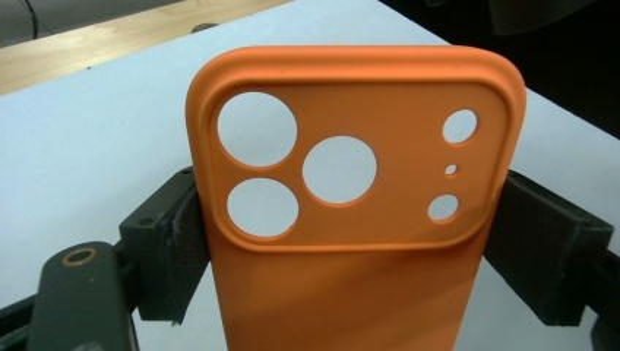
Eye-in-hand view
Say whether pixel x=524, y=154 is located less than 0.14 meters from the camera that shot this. no
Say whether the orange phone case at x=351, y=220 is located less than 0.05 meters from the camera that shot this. no
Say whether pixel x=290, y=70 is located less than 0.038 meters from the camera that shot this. no
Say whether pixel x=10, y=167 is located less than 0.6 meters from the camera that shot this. yes
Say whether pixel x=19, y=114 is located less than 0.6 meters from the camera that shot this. yes
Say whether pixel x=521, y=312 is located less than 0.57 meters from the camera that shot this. yes
